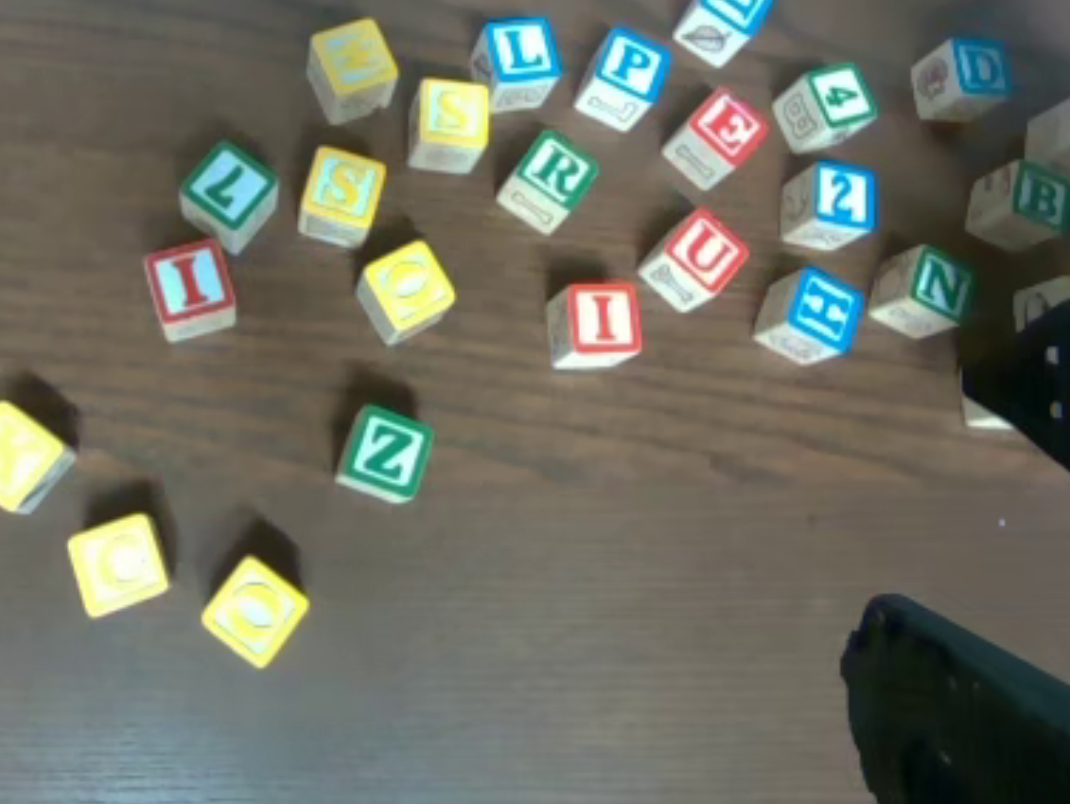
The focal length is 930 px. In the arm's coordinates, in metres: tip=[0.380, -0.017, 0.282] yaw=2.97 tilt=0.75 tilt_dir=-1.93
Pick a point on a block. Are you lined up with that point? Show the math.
Block: at (256, 609)
Spot straight below the gripper: (270, 602)
Offset right in the image ~ -0.005 m
Offset up in the image ~ -0.003 m
Image right, in the arm's axes = (cos(yaw), sin(yaw)) = (cos(2.97), sin(2.97)) = (-0.985, 0.171)
Image up, in the arm's axes = (-sin(yaw), cos(yaw)) = (-0.171, -0.985)
Move = offset right * image right + offset up * image up = -0.005 * (-0.985, 0.171) + (-0.003) * (-0.171, -0.985) = (0.005, 0.002) m
Target = tip + move = (0.380, -0.017) + (0.005, 0.002) = (0.385, -0.015) m
Distance to move = sqrt(0.005**2 + 0.002**2) = 0.005 m
Lined up (within 0.02 m)? 0.005 < 0.02, so yes
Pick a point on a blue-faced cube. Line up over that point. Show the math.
Blue-faced cube: at (515, 63)
Spot straight below the gripper: (270, 602)
Offset right in the image ~ 0.096 m
Offset up in the image ~ 0.230 m
Image right, in the arm's axes = (cos(yaw), sin(yaw)) = (cos(2.97), sin(2.97)) = (-0.985, 0.171)
Image up, in the arm's axes = (-sin(yaw), cos(yaw)) = (-0.171, -0.985)
Move = offset right * image right + offset up * image up = 0.096 * (-0.985, 0.171) + 0.230 * (-0.171, -0.985) = (-0.134, -0.210) m
Target = tip + move = (0.380, -0.017) + (-0.134, -0.210) = (0.246, -0.227) m
Distance to move = sqrt((-0.134)**2 + (-0.210)**2) = 0.249 m
Lined up already (within 0.02 m)? 0.249 >= 0.02, so no
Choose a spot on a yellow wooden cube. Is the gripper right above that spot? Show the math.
Yellow wooden cube: at (117, 561)
Spot straight below the gripper: (270, 602)
Offset right in the image ~ -0.055 m
Offset up in the image ~ 0.014 m
Image right, in the arm's axes = (cos(yaw), sin(yaw)) = (cos(2.97), sin(2.97)) = (-0.985, 0.171)
Image up, in the arm's axes = (-sin(yaw), cos(yaw)) = (-0.171, -0.985)
Move = offset right * image right + offset up * image up = -0.055 * (-0.985, 0.171) + 0.014 * (-0.171, -0.985) = (0.052, -0.023) m
Target = tip + move = (0.380, -0.017) + (0.052, -0.023) = (0.432, -0.040) m
Distance to move = sqrt(0.052**2 + (-0.023)**2) = 0.057 m
Lined up (within 0.02 m)? 0.057 >= 0.02, so no
